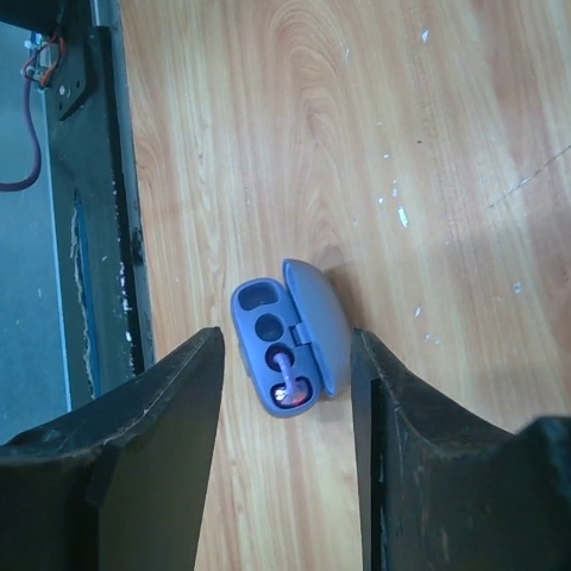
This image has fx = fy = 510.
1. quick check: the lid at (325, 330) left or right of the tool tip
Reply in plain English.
Compared with the jaws, the lid at (325, 330) is off to the right.
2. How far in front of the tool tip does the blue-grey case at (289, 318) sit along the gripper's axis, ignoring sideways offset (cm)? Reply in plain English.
The forward distance from the fingertips along the gripper's axis to the blue-grey case at (289, 318) is 5.2 centimetres.
